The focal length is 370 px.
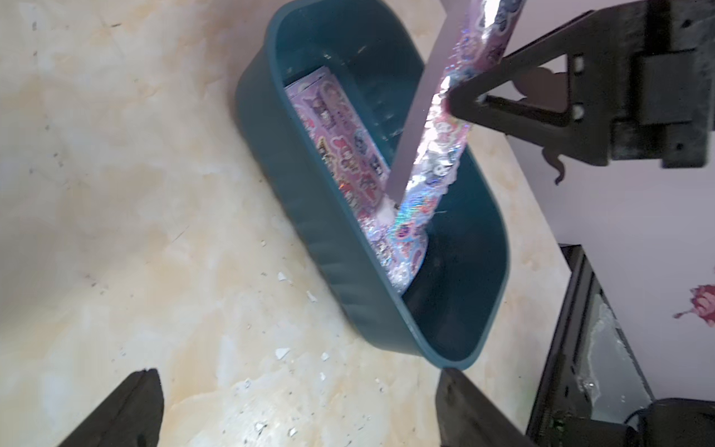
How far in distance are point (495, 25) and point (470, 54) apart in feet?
0.060

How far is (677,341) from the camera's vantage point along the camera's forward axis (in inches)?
27.04

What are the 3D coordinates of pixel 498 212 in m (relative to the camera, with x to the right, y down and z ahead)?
(0.115, -0.012, 0.347)

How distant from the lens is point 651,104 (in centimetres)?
17.7

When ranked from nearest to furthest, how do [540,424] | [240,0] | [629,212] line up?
[240,0] → [540,424] → [629,212]

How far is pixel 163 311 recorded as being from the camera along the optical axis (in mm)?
188

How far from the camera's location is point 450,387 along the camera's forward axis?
0.096m

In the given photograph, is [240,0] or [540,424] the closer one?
[240,0]

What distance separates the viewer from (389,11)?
0.293m

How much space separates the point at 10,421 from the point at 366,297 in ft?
0.604

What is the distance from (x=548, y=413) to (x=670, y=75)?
1.229 feet

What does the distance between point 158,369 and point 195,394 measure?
0.024m

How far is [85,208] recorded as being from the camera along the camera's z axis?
167 millimetres

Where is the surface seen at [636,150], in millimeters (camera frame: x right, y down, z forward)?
(124, -33, 193)

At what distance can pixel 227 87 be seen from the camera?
24.3 centimetres

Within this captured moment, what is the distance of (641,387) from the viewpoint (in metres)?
0.700

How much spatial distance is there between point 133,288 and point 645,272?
2.378 feet

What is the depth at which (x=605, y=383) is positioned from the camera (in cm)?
58.7

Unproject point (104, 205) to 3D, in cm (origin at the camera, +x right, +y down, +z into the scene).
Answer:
(-13.1, -0.8, 17.3)

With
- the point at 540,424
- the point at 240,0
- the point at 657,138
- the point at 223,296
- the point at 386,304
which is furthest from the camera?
the point at 540,424

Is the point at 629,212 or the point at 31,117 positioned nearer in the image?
the point at 31,117

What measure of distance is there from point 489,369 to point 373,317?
20.9 centimetres
